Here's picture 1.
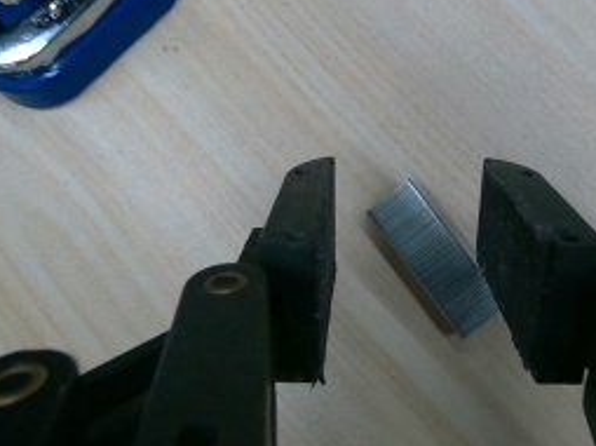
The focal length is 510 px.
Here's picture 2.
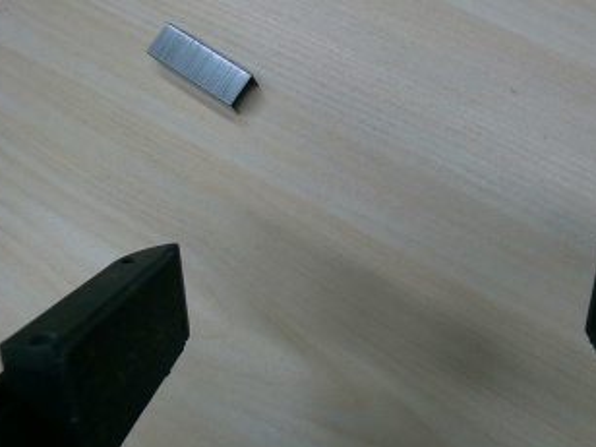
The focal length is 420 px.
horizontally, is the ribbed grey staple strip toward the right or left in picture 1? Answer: right
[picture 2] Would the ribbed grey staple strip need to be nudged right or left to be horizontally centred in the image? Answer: right
